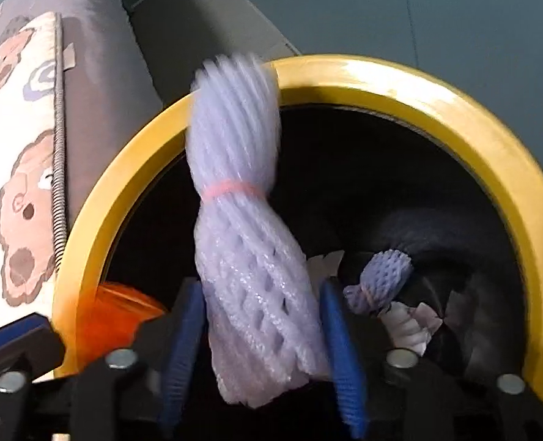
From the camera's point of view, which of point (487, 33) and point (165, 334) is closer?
point (165, 334)

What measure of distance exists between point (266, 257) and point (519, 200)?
109 millimetres

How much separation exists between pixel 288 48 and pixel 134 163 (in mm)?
861

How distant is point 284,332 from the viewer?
0.108 metres

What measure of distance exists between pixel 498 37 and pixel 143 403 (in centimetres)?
27.0

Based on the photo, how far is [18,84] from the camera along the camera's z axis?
1.424 ft

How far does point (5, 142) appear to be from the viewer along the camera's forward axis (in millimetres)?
386

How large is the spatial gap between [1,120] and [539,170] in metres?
0.579

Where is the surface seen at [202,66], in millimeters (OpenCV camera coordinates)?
(-210, -469, 1073)

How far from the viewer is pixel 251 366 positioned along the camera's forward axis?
0.353 ft

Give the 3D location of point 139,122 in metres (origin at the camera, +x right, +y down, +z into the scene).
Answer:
(-0.184, -0.136, 0.491)

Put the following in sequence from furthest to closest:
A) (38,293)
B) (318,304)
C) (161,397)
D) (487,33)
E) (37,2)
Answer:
(37,2) > (38,293) > (487,33) > (318,304) > (161,397)

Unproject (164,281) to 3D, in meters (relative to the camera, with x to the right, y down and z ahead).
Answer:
(-0.077, 0.045, 0.264)

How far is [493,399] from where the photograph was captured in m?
0.068

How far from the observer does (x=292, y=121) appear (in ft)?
0.719

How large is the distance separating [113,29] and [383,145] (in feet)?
2.164

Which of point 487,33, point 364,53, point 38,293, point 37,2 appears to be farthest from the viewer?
point 37,2

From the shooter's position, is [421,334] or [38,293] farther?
[421,334]

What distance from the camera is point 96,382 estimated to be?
0.068 metres

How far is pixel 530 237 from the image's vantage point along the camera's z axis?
0.422 feet

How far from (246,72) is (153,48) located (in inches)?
50.87

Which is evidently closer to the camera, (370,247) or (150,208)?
(150,208)

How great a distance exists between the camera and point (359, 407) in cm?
7.1
